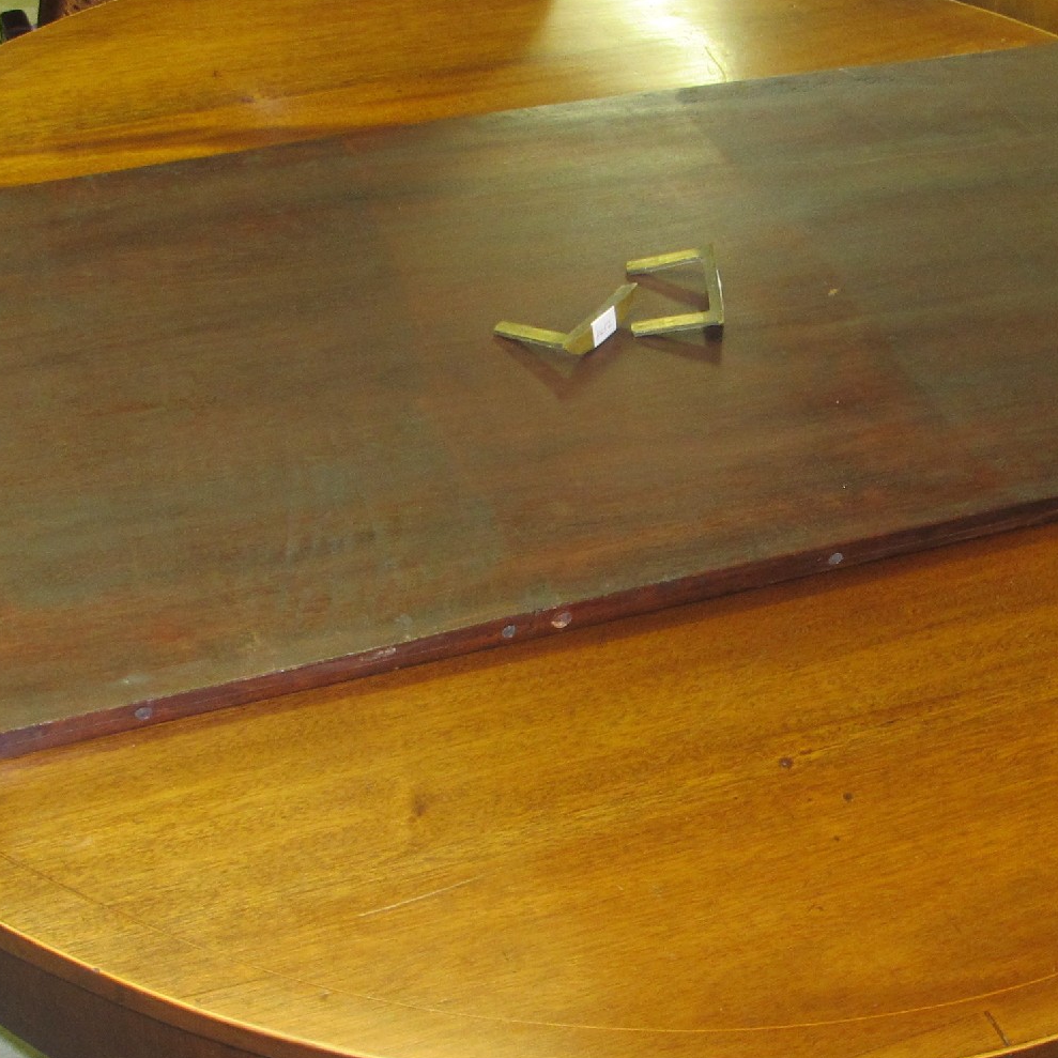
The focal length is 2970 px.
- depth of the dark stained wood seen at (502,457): 208 centimeters.
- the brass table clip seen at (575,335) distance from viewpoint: 215 centimeters.
